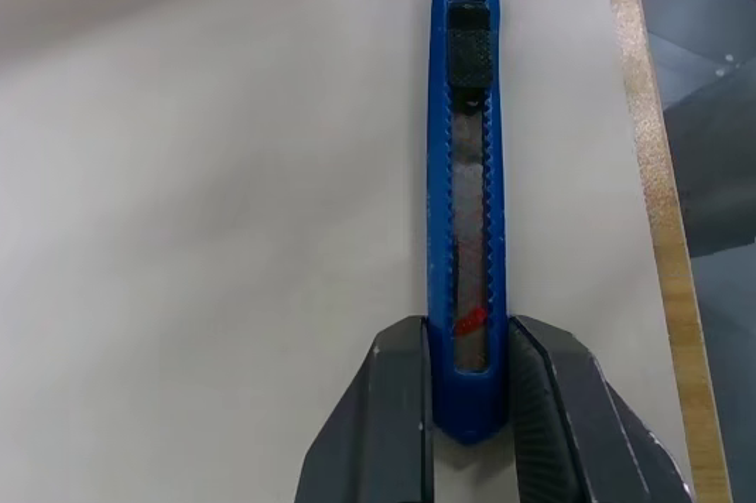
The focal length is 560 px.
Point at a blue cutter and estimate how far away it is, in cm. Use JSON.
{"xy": [465, 212], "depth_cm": 10.6}
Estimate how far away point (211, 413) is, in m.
0.104
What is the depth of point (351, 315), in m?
0.103
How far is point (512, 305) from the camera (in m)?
0.102
